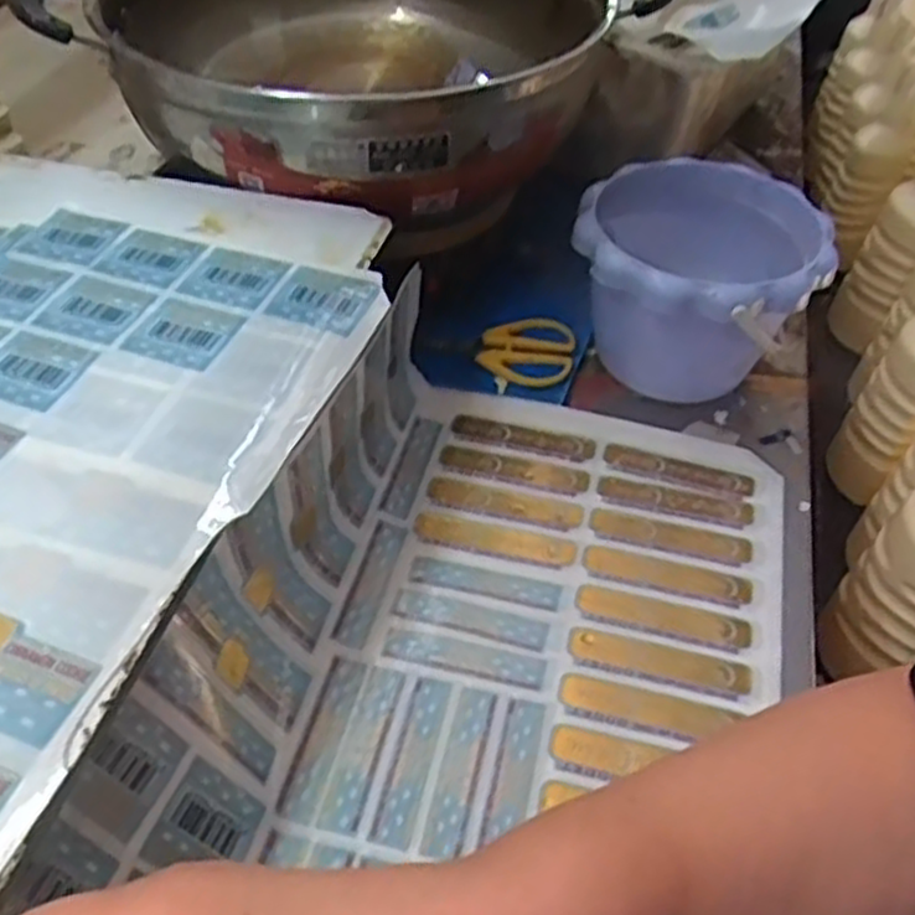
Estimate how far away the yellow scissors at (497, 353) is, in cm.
61.7
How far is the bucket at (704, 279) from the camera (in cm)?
60.0
